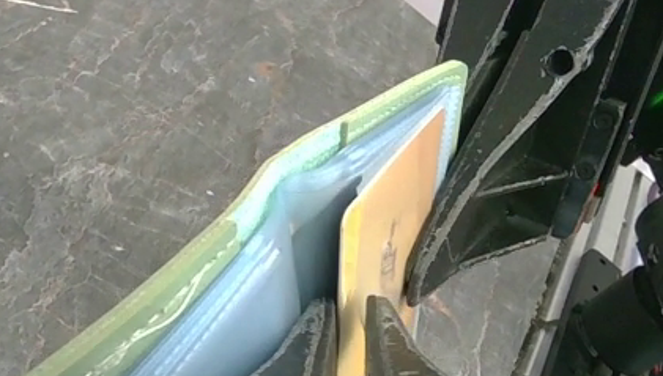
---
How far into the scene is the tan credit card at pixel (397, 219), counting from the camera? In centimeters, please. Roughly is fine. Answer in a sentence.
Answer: That's 16 cm.
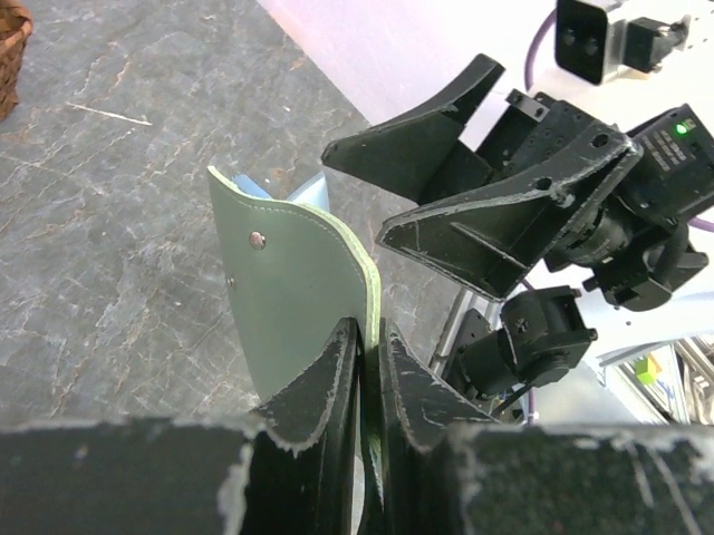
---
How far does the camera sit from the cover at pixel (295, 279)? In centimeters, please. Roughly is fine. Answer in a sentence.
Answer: The cover at pixel (295, 279) sits about 17 cm away.
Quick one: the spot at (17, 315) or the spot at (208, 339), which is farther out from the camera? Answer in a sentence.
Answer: The spot at (208, 339) is further away.
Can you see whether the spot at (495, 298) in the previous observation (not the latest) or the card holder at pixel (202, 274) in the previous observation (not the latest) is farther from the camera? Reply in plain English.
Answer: Farther: the spot at (495, 298) in the previous observation (not the latest)
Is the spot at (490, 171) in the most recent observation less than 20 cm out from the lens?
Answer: No.
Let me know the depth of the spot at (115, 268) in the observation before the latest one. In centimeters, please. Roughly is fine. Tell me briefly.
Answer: About 34 cm.
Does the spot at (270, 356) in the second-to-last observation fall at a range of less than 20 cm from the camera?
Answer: Yes.
